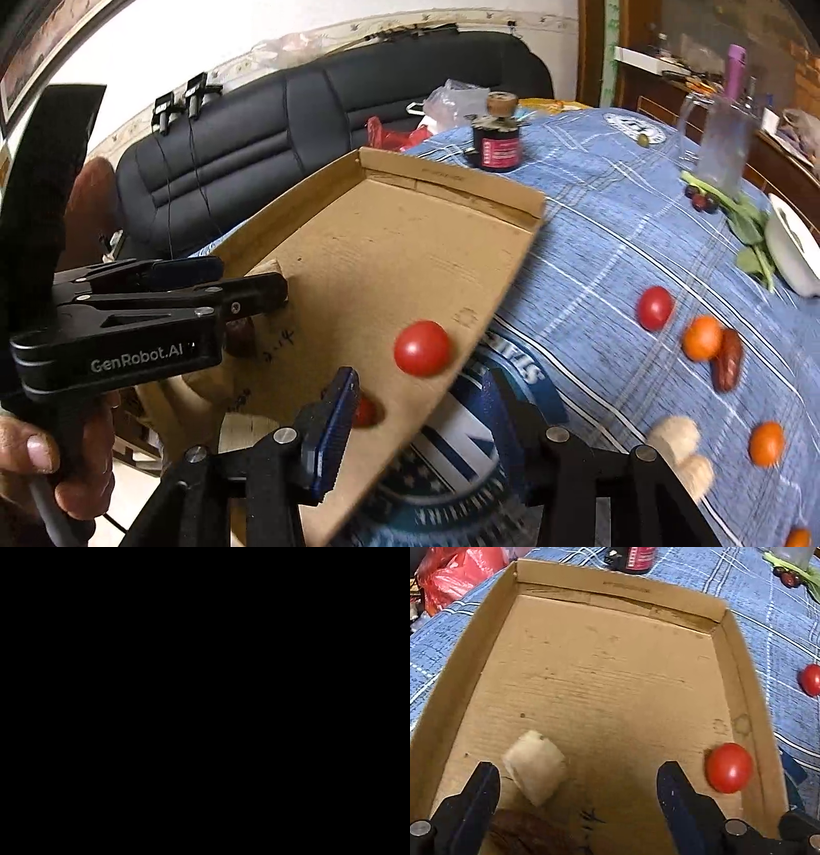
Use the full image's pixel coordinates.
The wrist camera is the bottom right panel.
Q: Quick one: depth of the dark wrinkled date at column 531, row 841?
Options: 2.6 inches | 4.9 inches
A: 4.9 inches
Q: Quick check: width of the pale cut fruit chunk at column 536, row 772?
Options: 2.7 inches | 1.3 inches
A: 1.3 inches
